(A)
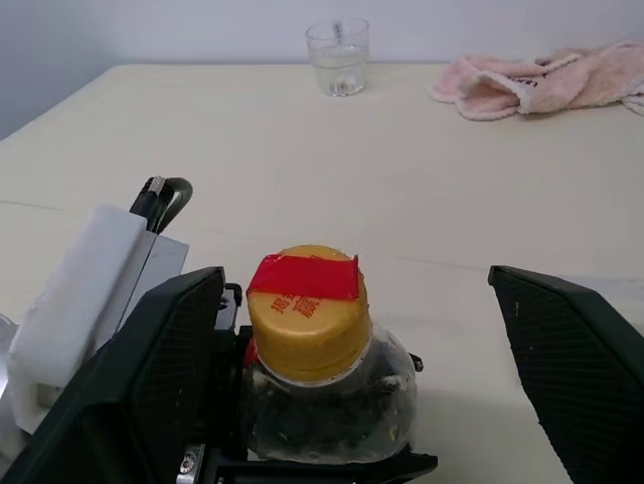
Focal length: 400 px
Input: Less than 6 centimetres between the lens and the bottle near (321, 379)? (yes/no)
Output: No
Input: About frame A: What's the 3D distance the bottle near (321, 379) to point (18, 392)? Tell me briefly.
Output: They're about 6.9 centimetres apart.
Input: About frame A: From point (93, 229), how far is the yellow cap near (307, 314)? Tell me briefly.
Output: About 5.9 centimetres apart.
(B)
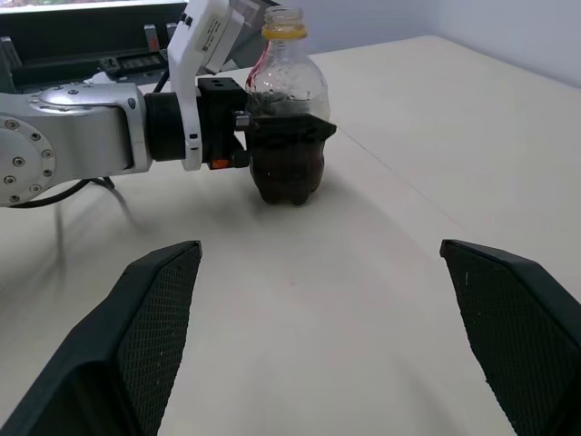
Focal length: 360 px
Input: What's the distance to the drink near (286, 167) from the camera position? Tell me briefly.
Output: 30.1 centimetres or so.
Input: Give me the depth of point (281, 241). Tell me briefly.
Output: Roughly 30.2 centimetres.
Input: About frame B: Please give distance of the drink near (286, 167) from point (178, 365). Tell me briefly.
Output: Approximately 23.2 centimetres.
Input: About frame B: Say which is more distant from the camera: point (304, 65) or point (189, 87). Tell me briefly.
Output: Point (304, 65) is deeper.
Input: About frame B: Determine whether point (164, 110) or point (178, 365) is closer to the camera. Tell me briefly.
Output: Point (178, 365), I think.
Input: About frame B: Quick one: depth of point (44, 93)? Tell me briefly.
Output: The camera is 22.9 centimetres from point (44, 93).
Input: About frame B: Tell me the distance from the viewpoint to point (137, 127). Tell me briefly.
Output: 24.5 centimetres from the camera.
